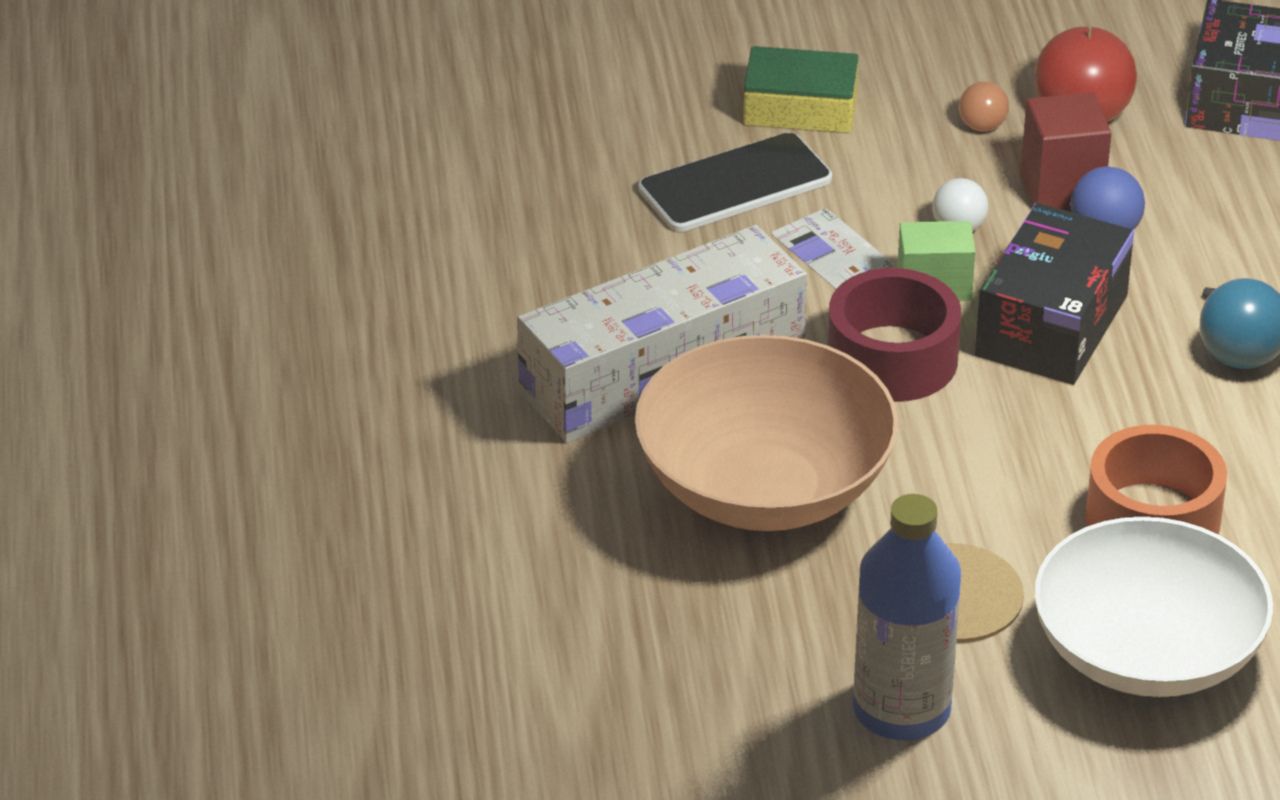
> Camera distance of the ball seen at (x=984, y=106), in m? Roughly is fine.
3.1 m
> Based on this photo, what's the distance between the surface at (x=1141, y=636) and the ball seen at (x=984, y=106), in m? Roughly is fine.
0.6 m
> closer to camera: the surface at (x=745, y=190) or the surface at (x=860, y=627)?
The surface at (x=860, y=627)
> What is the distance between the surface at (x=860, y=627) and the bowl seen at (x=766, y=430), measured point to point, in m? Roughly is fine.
0.3 m
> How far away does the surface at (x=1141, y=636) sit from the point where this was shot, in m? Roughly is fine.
2.7 m
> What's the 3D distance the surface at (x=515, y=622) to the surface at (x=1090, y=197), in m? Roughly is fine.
0.6 m
